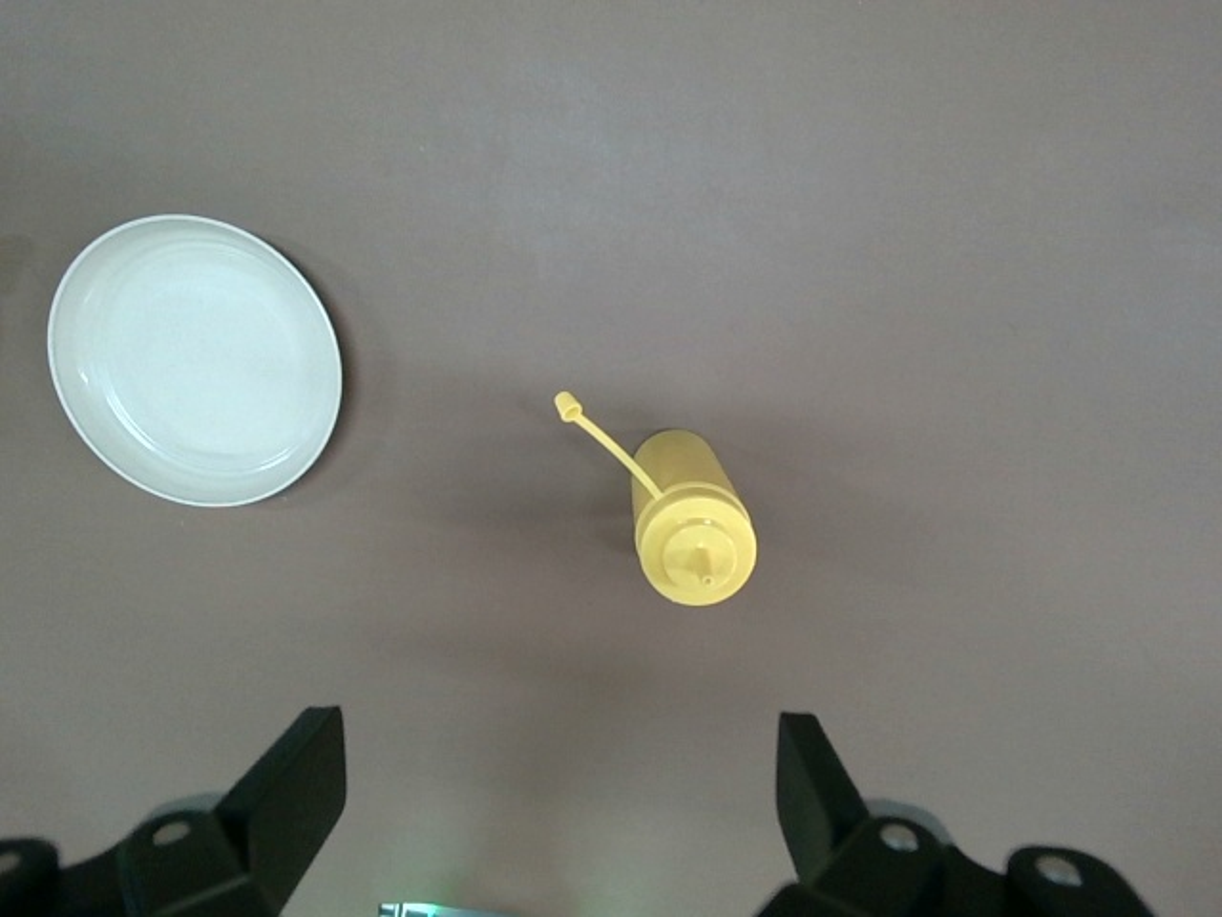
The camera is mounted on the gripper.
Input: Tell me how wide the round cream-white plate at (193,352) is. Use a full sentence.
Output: Width-wise, the round cream-white plate at (193,352) comes in at 19.6 centimetres.
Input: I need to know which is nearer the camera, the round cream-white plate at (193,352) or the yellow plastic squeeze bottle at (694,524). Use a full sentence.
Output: Looking at the round cream-white plate at (193,352) and the yellow plastic squeeze bottle at (694,524), what sits nearer the lens is the yellow plastic squeeze bottle.
